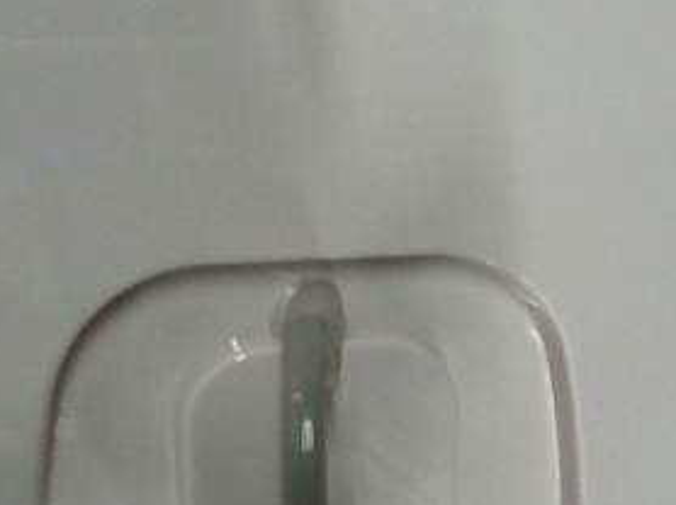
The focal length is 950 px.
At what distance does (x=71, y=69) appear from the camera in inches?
6.04

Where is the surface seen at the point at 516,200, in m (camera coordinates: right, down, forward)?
(0.031, -0.009, 0.164)

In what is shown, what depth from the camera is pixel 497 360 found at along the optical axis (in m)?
0.168

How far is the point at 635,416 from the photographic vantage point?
0.170 m

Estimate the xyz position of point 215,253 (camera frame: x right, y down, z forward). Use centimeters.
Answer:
(-2.1, 0.0, 16.0)

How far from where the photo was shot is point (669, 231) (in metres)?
0.167

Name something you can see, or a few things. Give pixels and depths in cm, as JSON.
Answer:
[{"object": "thin handle", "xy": [310, 450], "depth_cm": 15.6}]

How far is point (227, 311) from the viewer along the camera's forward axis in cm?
16.2

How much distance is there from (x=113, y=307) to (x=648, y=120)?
0.098 m

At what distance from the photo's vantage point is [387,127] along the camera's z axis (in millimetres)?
159

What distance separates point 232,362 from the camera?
0.535 ft

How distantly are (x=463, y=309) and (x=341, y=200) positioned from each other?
29 mm

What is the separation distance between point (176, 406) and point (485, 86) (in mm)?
76

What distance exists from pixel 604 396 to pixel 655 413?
0.034 feet

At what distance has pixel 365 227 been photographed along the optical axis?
162 mm
